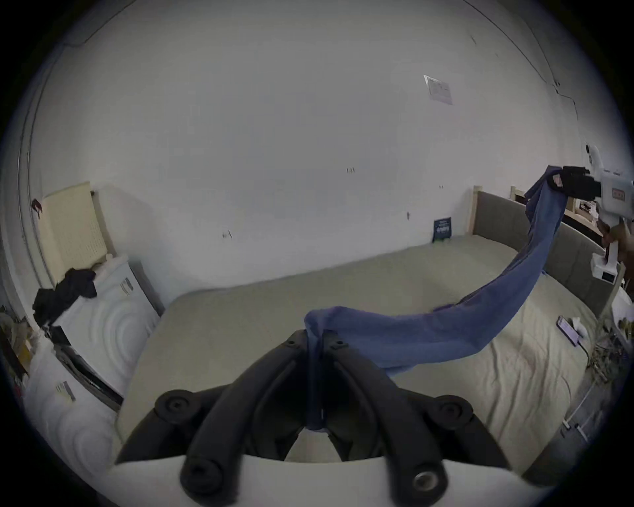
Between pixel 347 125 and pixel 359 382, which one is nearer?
pixel 359 382

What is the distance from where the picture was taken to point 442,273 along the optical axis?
75.1 cm

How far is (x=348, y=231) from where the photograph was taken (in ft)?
3.124

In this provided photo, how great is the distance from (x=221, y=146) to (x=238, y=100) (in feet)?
0.752

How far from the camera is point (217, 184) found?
0.737 m

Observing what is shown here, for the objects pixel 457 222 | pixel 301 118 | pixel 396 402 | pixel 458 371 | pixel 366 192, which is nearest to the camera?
pixel 396 402

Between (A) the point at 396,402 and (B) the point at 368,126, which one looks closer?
(A) the point at 396,402

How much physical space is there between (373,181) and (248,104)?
701mm

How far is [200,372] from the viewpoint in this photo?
1.458 feet

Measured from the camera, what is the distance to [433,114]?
745 mm

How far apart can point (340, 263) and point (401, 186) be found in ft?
1.774

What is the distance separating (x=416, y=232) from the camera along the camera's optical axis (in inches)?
41.14

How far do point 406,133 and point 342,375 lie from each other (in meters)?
1.094

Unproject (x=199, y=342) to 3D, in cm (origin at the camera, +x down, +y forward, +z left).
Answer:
(33.1, 56.5, 44.6)

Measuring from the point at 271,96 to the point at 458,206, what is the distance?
1301 millimetres

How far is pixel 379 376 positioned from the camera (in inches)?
2.48

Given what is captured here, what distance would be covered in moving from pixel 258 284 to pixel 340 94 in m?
1.012

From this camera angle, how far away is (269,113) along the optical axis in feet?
2.132

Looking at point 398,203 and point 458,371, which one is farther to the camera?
point 398,203

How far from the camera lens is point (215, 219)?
2.629ft

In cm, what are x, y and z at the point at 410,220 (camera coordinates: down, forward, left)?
(-20.0, 100.3, -54.6)

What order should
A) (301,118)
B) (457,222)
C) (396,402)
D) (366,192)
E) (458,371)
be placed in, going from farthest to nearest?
(457,222) > (366,192) > (301,118) > (458,371) > (396,402)

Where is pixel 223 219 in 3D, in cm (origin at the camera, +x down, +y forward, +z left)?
(-16.6, 80.9, 44.7)
